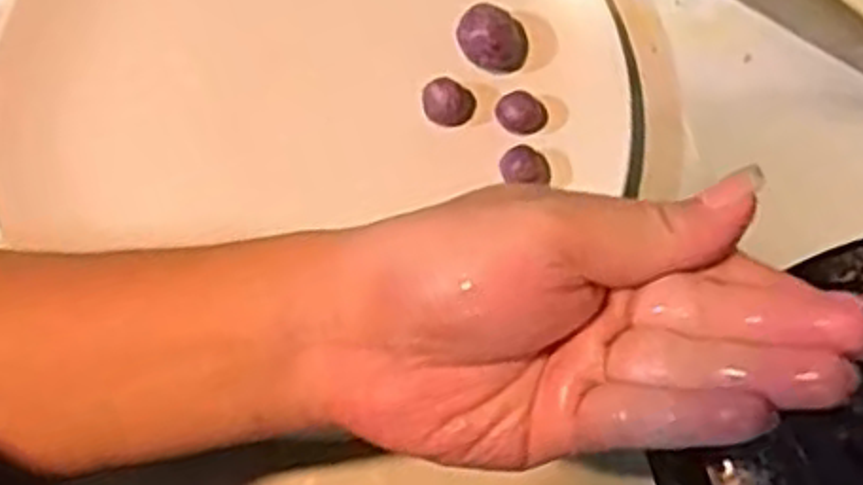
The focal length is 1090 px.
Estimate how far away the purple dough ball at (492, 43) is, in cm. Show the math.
Edge pixels: (456, 38), (528, 38)
Real size ≈ 3.0 cm
Apparent size = 528 - 456 = 72 px
Distance = focal length · real size / apparent size = 1090 · 3.0 / 72 = 45.4 cm
